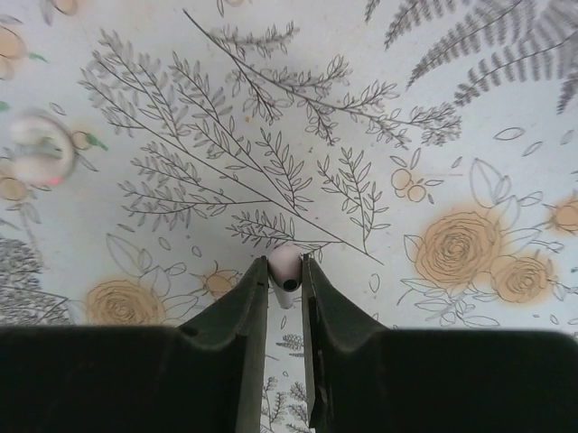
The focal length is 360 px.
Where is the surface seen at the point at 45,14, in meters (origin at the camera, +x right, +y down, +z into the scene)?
(-0.092, -0.078, 0.133)

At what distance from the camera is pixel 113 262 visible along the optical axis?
17.3 cm

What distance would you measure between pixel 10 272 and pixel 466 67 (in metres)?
0.230

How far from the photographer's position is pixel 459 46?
140 millimetres

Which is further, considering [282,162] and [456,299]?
[456,299]

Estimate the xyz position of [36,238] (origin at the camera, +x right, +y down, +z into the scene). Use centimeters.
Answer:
(-12.0, 0.9, 16.7)

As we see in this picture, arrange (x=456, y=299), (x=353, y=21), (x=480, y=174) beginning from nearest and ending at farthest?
(x=353, y=21) → (x=480, y=174) → (x=456, y=299)

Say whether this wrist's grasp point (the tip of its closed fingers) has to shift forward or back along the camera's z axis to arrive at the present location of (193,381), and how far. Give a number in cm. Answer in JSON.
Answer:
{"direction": "back", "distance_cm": 10.7}

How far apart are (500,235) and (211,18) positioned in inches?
6.36

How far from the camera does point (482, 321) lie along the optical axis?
190mm

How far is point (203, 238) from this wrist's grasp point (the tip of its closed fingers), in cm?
4.5

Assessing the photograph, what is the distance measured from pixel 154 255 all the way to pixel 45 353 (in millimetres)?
146

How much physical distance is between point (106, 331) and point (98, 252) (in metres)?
0.156

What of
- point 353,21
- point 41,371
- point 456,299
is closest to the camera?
point 41,371

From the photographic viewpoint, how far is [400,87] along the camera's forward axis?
0.145m

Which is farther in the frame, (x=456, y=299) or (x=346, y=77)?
(x=456, y=299)

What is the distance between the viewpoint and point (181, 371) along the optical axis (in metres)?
0.037

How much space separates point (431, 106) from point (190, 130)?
0.102 metres

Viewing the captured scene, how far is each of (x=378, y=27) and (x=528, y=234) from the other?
0.121 metres

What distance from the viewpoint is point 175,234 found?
0.168 m

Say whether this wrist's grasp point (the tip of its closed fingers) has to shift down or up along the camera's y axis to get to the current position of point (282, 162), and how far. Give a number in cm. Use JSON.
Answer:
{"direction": "up", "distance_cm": 4.4}

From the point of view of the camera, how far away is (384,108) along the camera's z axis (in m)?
0.148

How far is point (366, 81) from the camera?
14.4 centimetres

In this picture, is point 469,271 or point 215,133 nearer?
point 215,133

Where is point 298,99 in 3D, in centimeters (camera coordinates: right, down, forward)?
(0.4, -5.0, 14.6)

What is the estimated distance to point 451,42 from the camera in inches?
5.48

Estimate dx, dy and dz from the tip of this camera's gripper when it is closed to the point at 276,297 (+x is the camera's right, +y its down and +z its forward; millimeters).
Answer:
(-5, 20, 33)
